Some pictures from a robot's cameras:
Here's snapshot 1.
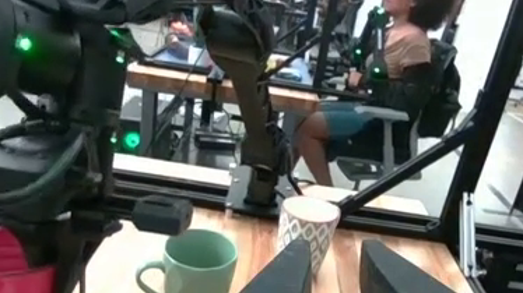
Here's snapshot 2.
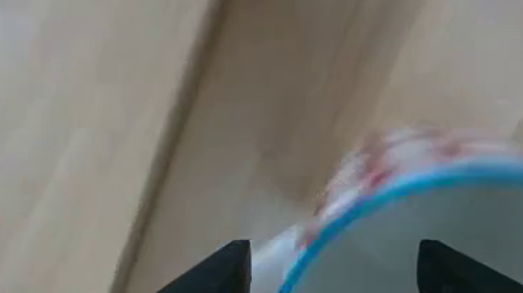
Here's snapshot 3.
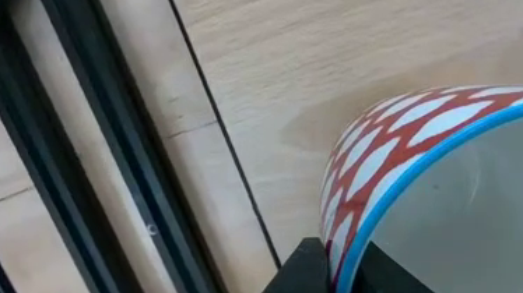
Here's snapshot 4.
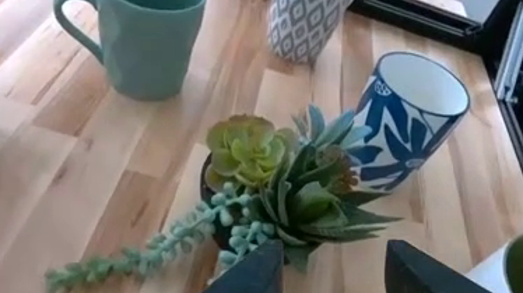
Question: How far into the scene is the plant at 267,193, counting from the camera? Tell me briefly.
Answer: Approximately 27.1 cm.

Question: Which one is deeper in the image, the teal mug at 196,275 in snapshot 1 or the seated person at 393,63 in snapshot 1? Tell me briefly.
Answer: The more distant is the seated person.

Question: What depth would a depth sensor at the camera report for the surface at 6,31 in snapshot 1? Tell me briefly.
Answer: Around 26.1 cm.

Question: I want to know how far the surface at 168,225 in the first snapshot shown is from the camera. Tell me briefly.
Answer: I'd say 32.1 cm.

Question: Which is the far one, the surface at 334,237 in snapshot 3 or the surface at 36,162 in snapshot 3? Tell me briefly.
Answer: It's the surface at 36,162 in snapshot 3.

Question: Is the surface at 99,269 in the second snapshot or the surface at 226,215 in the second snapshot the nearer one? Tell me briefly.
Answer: The surface at 99,269 in the second snapshot is closer to the camera.

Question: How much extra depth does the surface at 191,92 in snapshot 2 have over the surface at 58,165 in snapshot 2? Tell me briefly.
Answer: It's 3.1 cm farther away.

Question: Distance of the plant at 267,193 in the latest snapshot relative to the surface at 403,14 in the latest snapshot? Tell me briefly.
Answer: The distance is about 50.3 cm.

